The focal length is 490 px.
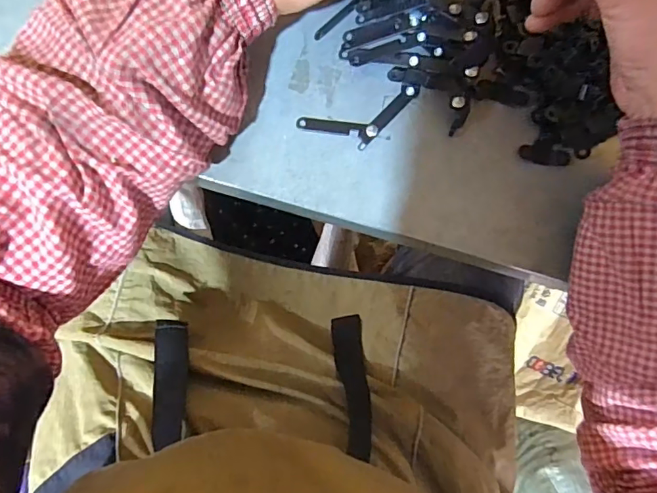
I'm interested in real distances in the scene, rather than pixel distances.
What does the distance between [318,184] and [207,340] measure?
306mm

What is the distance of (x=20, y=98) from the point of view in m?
0.229

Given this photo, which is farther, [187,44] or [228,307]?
[228,307]

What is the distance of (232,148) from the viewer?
1.024 ft

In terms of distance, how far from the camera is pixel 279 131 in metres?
0.315

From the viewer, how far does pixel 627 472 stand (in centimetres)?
29.4

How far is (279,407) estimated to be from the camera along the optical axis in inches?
17.49

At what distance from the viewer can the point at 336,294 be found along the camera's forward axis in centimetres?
59.2

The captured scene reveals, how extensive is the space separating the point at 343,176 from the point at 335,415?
231 millimetres

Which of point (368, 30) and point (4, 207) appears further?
point (368, 30)

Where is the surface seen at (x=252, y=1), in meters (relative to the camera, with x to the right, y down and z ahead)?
(-0.039, -0.125, 0.251)

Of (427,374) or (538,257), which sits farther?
(427,374)

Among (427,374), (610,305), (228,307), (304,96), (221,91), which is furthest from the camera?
(228,307)

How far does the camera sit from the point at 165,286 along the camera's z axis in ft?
1.838

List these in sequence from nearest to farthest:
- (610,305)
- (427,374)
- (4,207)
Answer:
(4,207) < (610,305) < (427,374)

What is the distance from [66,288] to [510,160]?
0.280m

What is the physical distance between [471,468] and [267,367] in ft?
0.701

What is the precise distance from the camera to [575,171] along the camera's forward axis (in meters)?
0.328

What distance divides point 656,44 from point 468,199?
128mm

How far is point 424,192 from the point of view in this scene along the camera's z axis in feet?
1.053

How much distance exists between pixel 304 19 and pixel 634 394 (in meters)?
0.304

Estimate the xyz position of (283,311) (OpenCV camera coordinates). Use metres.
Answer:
(-0.053, 0.077, 0.583)

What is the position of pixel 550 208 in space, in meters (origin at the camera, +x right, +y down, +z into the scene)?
(0.149, -0.025, 0.331)
